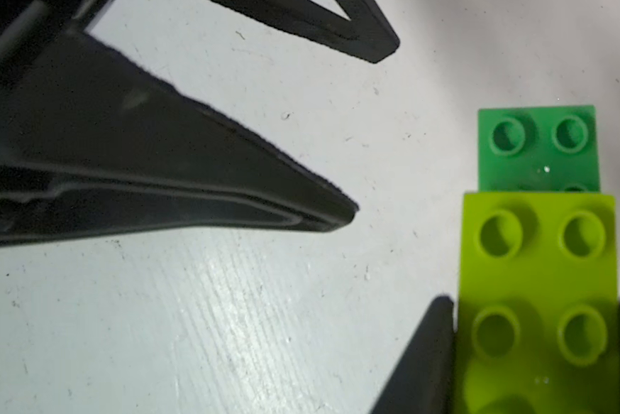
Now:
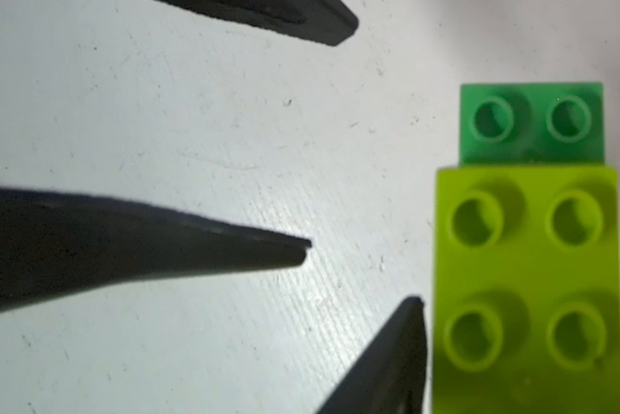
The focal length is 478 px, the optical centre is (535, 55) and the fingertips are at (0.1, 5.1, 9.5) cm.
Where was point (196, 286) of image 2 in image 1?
[177, 293]
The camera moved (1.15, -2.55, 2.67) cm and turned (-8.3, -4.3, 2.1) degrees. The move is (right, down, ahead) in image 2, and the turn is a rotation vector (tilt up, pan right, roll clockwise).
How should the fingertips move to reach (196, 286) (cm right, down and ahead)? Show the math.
In image 1: (177, 293)
Lens distortion: small
Corrected for the turn = (177, 293) rotated by (8.3, 4.3, -2.1) degrees = (255, 214)
Disparity in y = 214 − 286 = -72 px
Pixels from centre = 214 − 55 = 159 px
Depth = (focal length × move down − pixels from centre × move ahead) / disparity = (478 × (-2.55) − 159 × 2.67) / (-72) = (-1218.9 − 424.53) / (-72) = -1643.43 / (-72) = 22.8 cm
Right of the camera ≈ -16.3 cm
Down from the camera ≈ 10.3 cm
Offset = (right, down, depth) − fingertips = (-16.3, 10.3, 22.8) − (0.1, 5.1, 9.5) = (-16.4, 5.2, 13.3) cm
If I closed now, would that point be between the fingertips? no
